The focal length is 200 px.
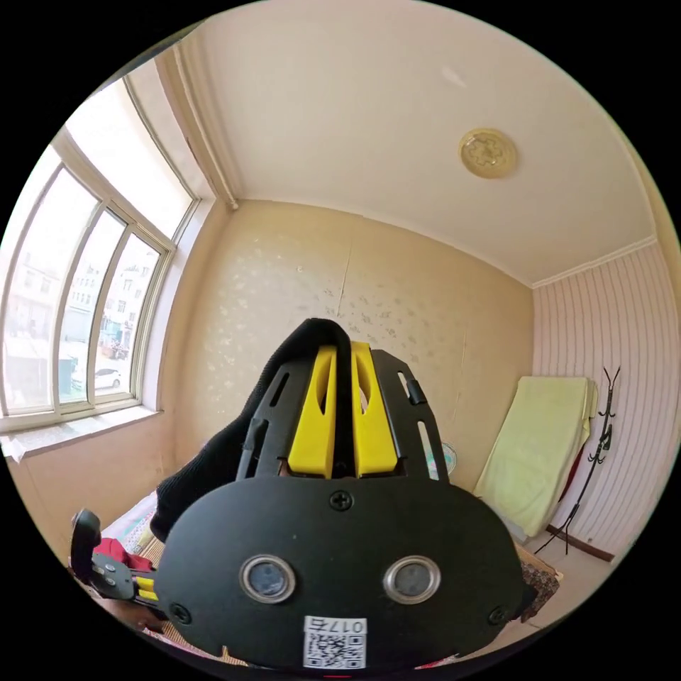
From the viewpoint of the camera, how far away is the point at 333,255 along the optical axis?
1747mm

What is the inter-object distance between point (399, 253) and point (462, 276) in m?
0.735

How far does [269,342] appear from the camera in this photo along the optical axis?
168.2 cm

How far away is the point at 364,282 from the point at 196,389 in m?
1.904

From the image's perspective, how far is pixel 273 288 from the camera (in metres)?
1.709

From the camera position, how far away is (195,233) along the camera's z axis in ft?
4.543

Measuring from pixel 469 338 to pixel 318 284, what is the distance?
62.42 inches

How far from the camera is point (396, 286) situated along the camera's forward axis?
1757 millimetres

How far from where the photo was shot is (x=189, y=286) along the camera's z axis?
1.485 m

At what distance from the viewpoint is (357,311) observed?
1732 millimetres

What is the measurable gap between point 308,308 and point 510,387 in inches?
93.85

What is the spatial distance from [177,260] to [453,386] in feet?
9.486

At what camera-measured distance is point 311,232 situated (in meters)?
1.745

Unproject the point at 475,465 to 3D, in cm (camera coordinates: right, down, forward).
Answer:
(150.6, 130.9, 168.1)

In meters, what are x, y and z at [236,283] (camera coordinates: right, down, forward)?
(-1.002, -0.623, 1.690)

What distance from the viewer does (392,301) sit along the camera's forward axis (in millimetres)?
1750

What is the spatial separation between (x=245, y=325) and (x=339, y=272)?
983 mm

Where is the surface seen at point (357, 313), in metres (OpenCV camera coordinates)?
(0.144, -0.305, 1.731)
